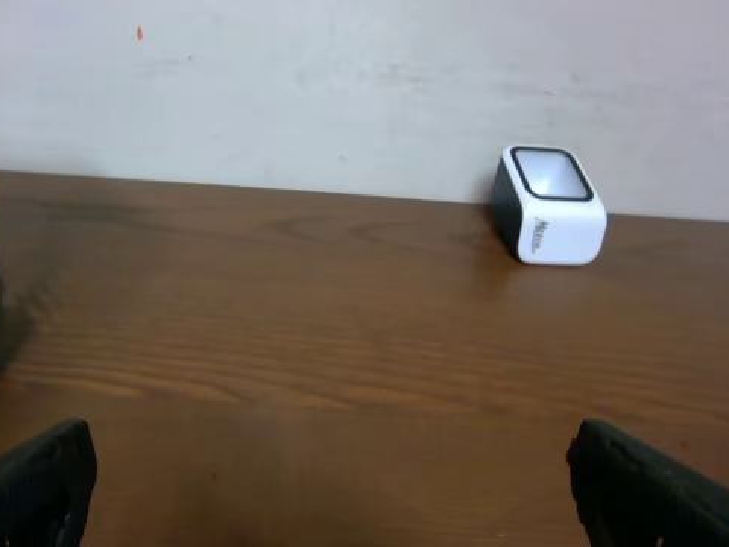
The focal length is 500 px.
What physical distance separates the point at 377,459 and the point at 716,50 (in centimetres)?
58.7

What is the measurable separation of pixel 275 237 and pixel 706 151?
0.535 metres

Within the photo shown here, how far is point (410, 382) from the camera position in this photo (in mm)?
354

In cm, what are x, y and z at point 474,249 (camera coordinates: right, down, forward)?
(11.5, -2.5, 53.4)

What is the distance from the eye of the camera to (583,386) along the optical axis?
37.2 centimetres

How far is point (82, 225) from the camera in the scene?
0.485 meters

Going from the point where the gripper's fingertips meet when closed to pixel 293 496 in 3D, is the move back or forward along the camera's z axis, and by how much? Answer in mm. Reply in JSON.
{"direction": "forward", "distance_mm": 173}

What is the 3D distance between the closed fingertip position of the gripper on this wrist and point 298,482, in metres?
0.201

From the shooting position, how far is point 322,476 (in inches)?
11.05

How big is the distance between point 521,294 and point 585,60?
0.952ft

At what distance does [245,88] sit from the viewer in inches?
21.74

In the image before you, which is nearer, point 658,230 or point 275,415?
point 275,415

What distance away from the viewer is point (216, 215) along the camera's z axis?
0.536m

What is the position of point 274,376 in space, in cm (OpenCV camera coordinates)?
(-6.4, 7.2, 34.2)

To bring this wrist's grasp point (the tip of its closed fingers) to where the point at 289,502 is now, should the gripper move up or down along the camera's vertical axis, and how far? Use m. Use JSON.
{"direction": "down", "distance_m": 0.090}

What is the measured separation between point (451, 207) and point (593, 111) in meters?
0.193

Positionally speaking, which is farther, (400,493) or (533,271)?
(533,271)

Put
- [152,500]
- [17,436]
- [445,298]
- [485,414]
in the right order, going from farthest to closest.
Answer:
[445,298], [485,414], [17,436], [152,500]

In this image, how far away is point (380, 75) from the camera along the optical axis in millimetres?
555

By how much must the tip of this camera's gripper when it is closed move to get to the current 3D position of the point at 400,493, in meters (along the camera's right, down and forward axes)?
(0.028, 0.089, 0.183)

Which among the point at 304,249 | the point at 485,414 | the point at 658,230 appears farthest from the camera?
the point at 658,230

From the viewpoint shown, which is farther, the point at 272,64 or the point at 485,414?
the point at 272,64

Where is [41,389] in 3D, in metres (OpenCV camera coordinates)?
(-0.211, 0.076, 0.306)

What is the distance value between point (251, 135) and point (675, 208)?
0.550 m

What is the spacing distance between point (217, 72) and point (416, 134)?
239 mm

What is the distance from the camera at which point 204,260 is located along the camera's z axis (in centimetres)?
45.8

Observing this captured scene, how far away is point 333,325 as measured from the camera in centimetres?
39.8
